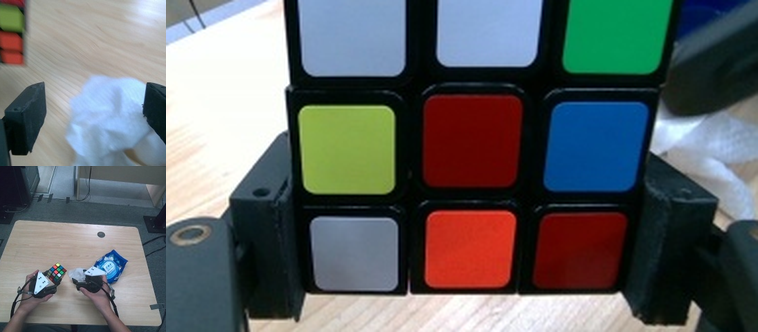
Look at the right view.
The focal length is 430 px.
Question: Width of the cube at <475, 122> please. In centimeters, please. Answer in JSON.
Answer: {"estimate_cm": 1.7}

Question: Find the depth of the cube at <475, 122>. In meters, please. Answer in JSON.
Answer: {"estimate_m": 0.074}

